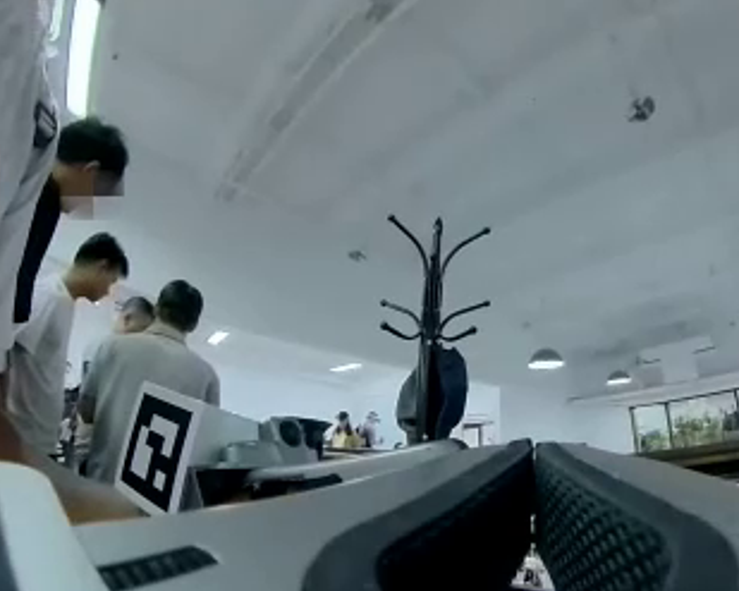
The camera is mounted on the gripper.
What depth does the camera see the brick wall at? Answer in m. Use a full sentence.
I can't tell, because I don't see any brick wall.
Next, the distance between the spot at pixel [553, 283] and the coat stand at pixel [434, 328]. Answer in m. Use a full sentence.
The vector from the spot at pixel [553, 283] to the coat stand at pixel [434, 328] has a length of 5.52 m.
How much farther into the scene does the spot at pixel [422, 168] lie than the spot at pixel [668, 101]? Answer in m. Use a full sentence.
Along the optical axis, the spot at pixel [422, 168] lies beyond the spot at pixel [668, 101] by 1.85 m.
